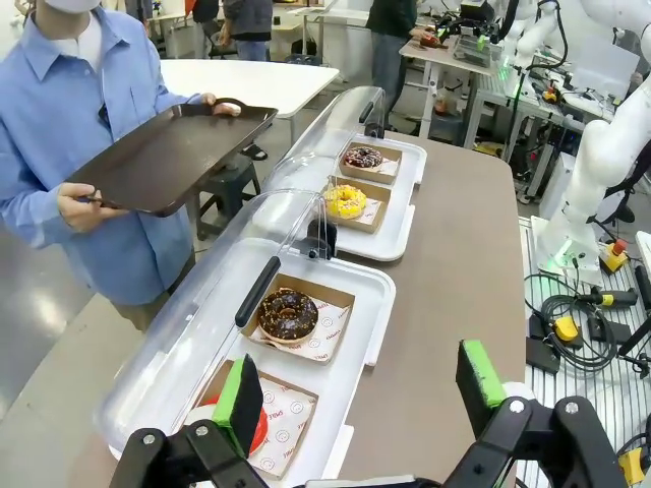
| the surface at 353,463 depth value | 42.7 cm |
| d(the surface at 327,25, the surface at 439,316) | 332.7 cm |
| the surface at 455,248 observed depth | 72.1 cm |
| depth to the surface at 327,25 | 306.5 cm |
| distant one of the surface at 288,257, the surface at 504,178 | The surface at 504,178 |
